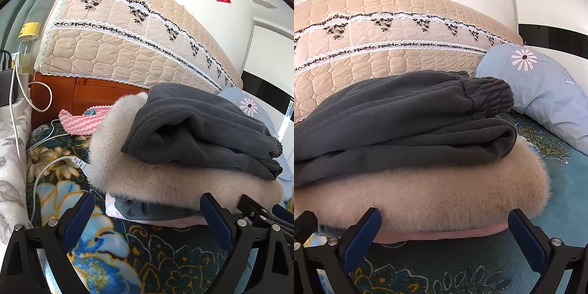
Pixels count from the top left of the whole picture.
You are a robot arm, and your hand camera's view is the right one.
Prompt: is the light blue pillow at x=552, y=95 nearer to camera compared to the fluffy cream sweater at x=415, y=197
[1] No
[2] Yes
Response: 1

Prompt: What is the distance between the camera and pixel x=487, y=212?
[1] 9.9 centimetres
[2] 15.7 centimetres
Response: 1

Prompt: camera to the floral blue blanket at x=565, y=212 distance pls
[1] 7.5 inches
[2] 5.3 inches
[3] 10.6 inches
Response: 1

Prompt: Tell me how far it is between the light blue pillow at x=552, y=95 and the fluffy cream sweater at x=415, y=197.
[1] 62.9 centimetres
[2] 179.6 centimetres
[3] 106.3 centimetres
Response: 1

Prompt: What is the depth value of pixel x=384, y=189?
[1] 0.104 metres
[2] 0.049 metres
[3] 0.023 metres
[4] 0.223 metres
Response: 1

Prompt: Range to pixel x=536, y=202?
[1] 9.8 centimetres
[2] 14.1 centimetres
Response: 1

